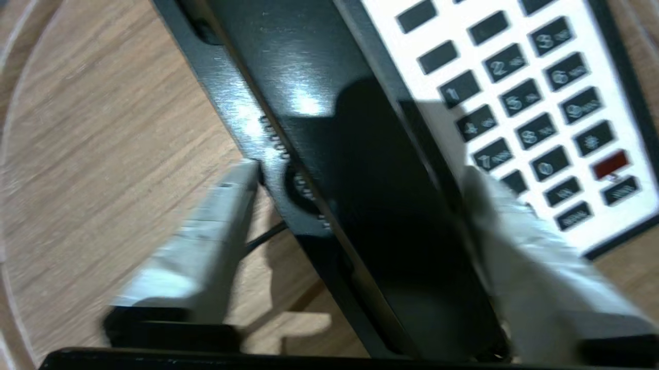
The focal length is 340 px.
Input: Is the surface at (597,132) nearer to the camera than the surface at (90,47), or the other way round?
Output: the surface at (597,132)
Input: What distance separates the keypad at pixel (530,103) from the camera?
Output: around 12.5 centimeters
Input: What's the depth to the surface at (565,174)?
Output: around 13.2 centimeters
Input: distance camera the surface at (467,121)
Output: around 12.7 centimeters
